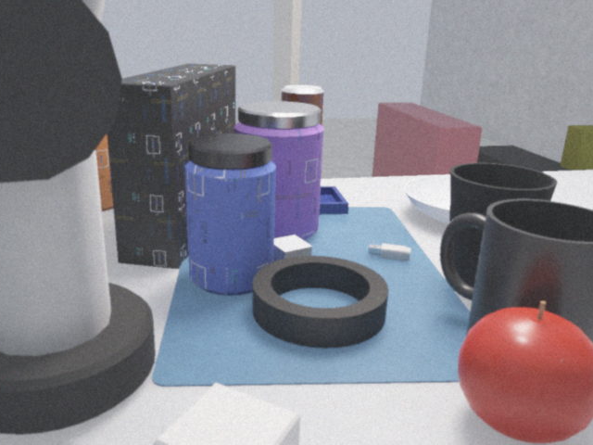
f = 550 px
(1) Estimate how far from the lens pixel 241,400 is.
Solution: The photo places pixel 241,400 at a depth of 25.5 centimetres.
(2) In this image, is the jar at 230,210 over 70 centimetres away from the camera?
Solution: no
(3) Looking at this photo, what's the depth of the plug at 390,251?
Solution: From where the picture was taken, the plug at 390,251 is about 51.9 centimetres away.
